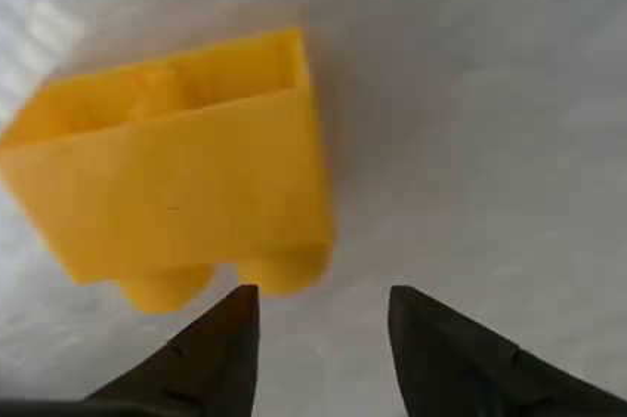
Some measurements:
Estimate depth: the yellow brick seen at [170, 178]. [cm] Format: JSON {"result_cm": 9.1}
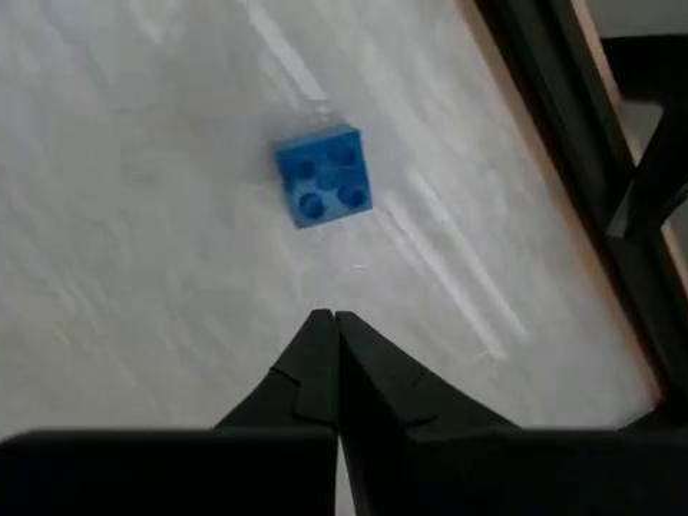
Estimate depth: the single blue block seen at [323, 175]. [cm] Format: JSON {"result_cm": 19.0}
